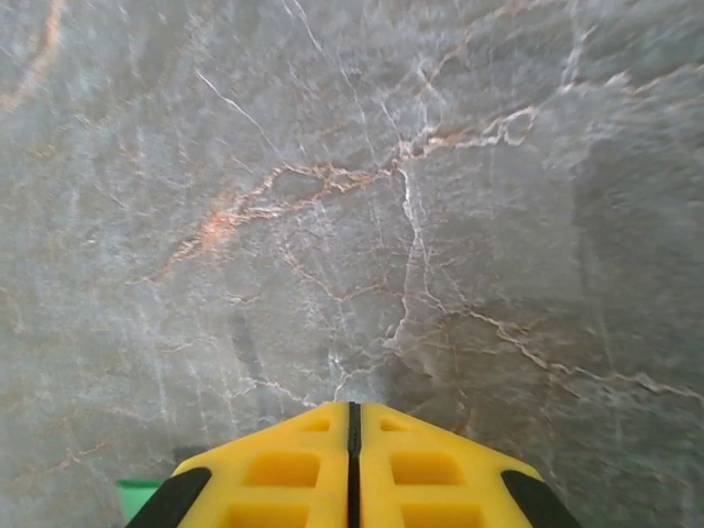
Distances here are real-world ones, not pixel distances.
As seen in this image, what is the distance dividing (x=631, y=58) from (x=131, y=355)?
169 millimetres

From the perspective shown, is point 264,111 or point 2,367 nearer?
point 264,111

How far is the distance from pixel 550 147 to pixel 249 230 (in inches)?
3.02

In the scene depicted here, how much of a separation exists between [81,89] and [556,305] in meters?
0.17

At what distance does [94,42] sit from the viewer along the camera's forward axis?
0.15 meters

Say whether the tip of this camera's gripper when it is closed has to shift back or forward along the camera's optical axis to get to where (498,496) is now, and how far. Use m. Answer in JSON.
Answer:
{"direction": "back", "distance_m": 0.037}

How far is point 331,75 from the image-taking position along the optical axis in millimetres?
97

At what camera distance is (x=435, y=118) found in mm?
86

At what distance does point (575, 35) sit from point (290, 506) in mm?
85

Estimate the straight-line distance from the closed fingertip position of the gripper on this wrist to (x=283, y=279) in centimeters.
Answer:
4.1

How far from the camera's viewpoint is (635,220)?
0.229 ft

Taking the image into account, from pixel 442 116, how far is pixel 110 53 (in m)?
0.12

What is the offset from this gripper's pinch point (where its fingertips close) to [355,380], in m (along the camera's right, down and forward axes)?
(-0.001, -0.006, 0.010)

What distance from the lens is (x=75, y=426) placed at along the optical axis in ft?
0.62

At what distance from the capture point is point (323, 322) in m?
0.11

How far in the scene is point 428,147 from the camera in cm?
8.7

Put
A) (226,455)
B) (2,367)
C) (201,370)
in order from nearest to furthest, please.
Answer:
(226,455) → (201,370) → (2,367)

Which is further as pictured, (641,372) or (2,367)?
(2,367)

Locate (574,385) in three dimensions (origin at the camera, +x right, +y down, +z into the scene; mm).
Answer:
(40, 23, 78)

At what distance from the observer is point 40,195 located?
0.594ft

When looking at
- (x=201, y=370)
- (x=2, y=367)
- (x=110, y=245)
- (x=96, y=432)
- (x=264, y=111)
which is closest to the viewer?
(x=264, y=111)

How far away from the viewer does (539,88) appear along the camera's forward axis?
0.246ft

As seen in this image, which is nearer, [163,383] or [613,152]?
[613,152]

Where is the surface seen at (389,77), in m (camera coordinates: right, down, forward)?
(0.007, -0.038, 0.090)

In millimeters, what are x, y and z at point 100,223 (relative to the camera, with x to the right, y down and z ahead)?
(-95, -14, 158)

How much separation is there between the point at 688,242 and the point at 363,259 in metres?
0.06

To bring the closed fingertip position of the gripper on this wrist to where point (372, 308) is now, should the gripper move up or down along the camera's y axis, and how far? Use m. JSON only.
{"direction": "up", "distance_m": 0.024}
